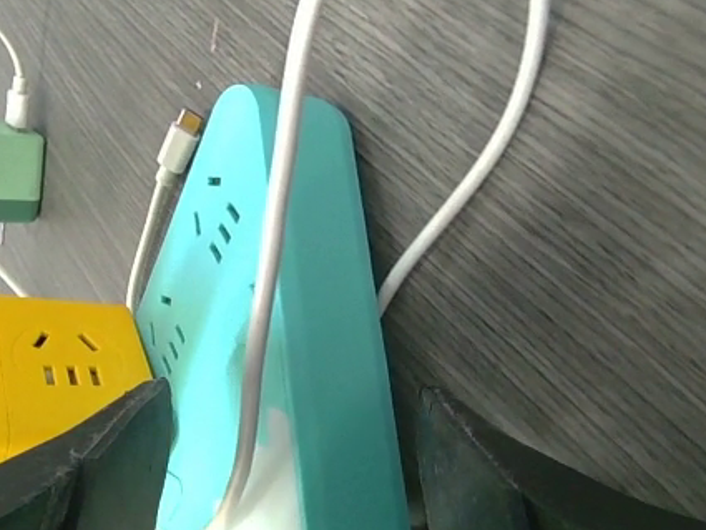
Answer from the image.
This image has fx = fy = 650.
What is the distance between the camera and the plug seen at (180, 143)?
0.228 m
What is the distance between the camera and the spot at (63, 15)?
0.291 m
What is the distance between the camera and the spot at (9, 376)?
0.166 m
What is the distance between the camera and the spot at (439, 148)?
0.164 m
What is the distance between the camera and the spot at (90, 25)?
0.276 m
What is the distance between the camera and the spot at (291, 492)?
0.139 m
